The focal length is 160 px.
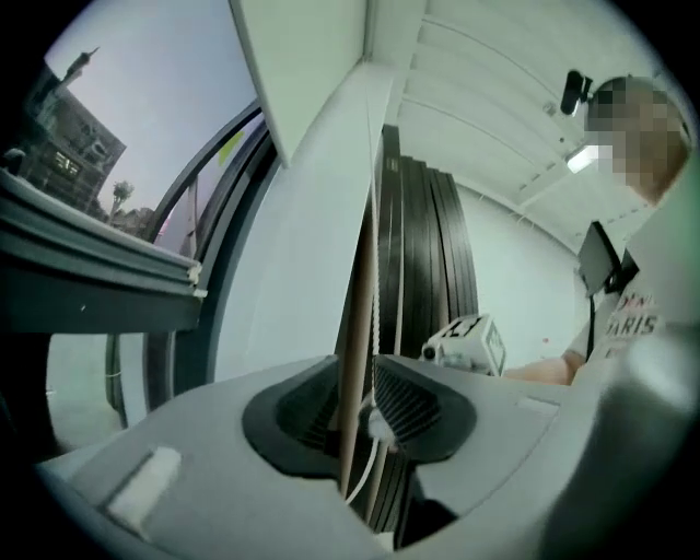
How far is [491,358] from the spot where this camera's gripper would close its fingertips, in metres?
0.140

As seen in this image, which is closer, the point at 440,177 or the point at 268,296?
the point at 268,296

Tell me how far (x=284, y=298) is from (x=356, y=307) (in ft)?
0.526

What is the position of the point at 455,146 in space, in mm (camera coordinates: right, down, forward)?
(1080, -1377, 1270)

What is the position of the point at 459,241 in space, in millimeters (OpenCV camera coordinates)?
(397, -136, 534)

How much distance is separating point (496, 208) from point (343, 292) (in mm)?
2470

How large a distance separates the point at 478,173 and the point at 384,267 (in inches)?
84.72

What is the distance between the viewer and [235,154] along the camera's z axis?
10.62 inches

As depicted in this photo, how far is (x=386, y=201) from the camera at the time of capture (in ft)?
1.369

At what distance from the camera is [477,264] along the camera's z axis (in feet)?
4.827

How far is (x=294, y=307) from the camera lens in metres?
0.313

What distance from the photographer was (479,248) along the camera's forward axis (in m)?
1.507

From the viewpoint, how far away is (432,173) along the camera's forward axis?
590mm

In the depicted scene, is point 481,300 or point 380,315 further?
point 481,300

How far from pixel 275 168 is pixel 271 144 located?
7.2cm

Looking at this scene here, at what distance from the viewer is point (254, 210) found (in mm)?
328

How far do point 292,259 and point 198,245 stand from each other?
193mm

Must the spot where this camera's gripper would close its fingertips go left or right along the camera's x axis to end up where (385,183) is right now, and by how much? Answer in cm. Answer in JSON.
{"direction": "right", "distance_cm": 8.9}

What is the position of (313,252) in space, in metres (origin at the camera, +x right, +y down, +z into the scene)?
(-0.079, -0.054, 0.333)

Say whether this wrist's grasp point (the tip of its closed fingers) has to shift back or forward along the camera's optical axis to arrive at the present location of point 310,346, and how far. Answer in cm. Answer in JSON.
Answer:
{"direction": "forward", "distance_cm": 19.1}

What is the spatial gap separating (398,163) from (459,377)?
566 mm

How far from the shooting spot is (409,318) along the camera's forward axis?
0.478m

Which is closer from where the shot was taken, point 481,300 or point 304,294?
point 304,294

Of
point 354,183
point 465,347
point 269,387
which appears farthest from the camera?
point 354,183

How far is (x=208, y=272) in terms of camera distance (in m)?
0.266

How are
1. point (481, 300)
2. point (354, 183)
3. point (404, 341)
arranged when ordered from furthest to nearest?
point (481, 300)
point (404, 341)
point (354, 183)

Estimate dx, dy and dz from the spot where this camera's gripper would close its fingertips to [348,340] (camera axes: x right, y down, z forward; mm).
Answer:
(-15, 91, 256)
